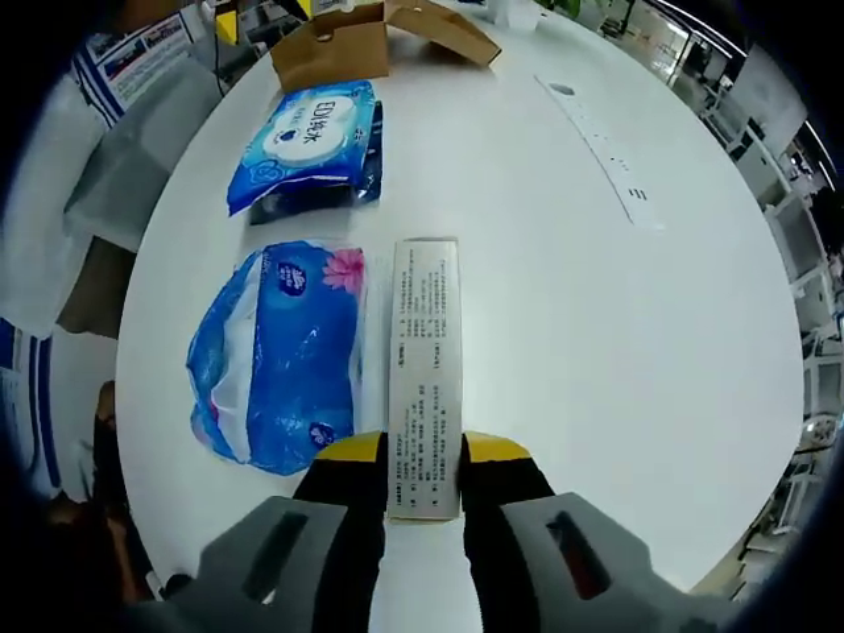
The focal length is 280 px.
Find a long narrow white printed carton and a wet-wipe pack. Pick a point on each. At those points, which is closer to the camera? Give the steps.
Long narrow white printed carton: pixel (425, 376), depth ≈ 9.8 cm
Wet-wipe pack: pixel (310, 139), depth ≈ 17.4 cm
Comparison: 9.8 < 17.4
Closer: long narrow white printed carton
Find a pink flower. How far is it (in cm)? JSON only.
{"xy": [346, 271], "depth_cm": 14.6}
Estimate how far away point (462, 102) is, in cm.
24.8
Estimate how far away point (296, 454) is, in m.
0.102
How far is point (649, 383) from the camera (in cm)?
14.9
